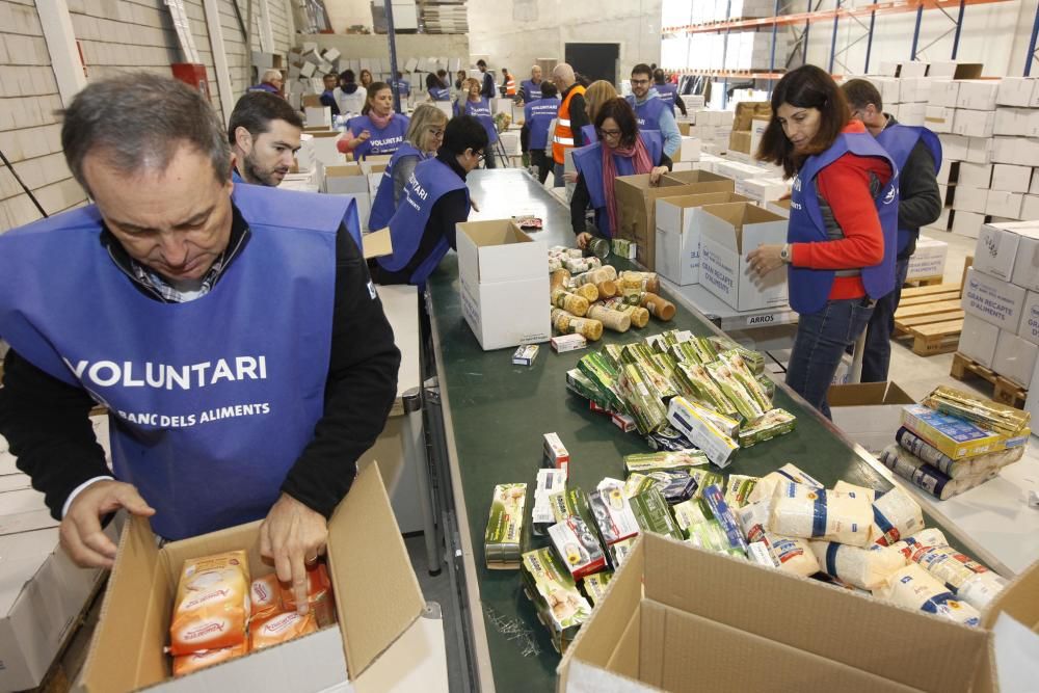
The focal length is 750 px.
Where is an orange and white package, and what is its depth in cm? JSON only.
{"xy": [211, 604], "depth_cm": 125.8}
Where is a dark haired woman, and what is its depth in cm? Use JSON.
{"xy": [828, 224], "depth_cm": 233.2}
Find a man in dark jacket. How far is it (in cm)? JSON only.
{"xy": [911, 208], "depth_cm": 291.0}
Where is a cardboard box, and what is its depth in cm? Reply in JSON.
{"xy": [503, 284], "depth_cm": 233.7}
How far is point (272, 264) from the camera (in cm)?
133.4
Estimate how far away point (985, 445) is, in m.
1.87
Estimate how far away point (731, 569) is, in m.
1.05
